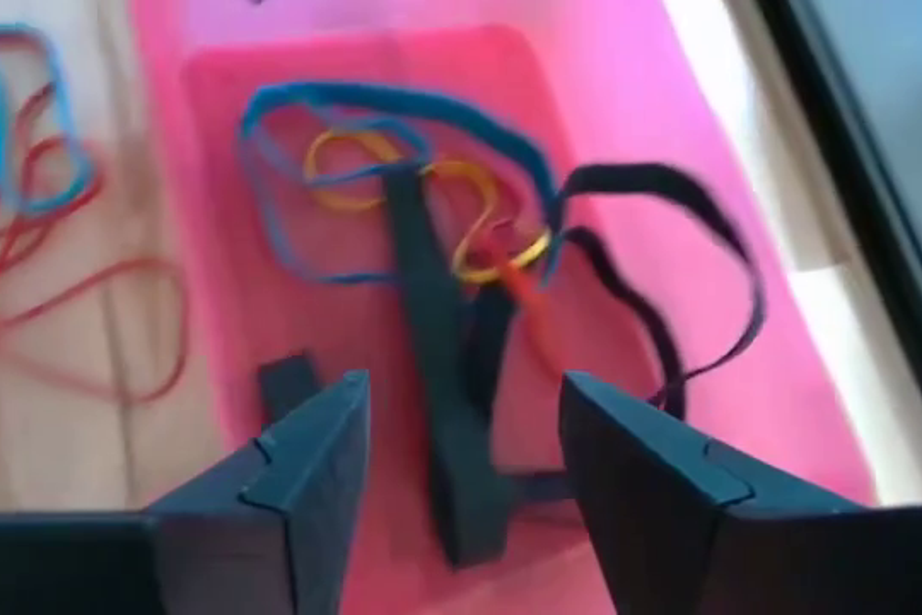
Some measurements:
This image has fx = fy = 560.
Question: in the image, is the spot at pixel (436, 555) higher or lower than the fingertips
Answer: Lower.

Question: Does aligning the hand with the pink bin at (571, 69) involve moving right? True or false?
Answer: True.

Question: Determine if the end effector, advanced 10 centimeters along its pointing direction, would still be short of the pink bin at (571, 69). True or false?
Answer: True.

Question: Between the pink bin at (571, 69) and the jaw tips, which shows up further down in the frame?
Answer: The jaw tips.

